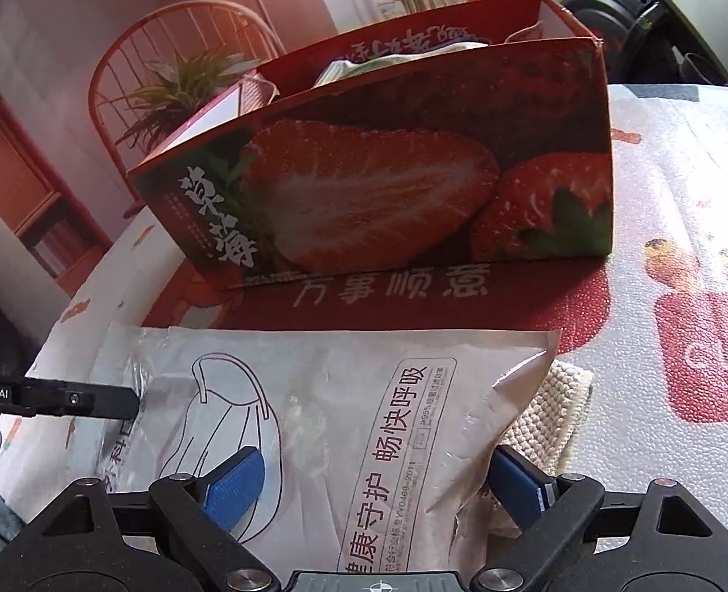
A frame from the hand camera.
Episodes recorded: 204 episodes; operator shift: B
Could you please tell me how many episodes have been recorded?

204 episodes

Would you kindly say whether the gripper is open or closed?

Open

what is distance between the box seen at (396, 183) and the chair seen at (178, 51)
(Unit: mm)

About 733 millimetres.

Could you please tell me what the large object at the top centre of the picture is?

A box with strawberry pictures

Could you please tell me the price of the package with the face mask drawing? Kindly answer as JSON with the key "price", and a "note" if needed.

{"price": null, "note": "The price can't be told from the photo."}

